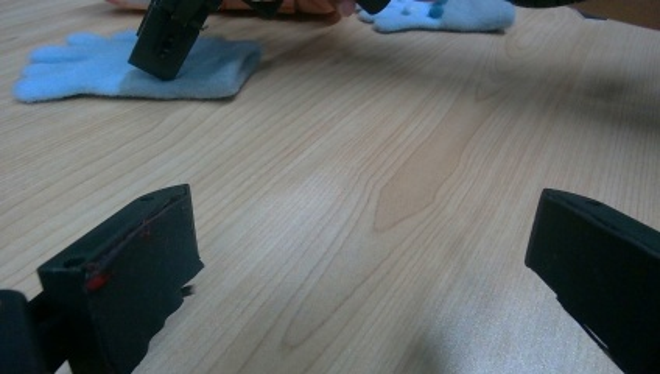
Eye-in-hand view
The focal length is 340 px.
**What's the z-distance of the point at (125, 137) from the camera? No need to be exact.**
0.17 metres

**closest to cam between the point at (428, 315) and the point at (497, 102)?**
the point at (428, 315)

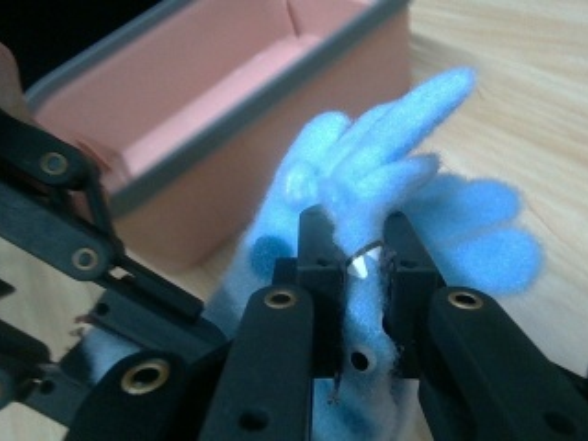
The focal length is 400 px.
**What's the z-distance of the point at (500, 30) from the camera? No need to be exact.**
0.32 metres

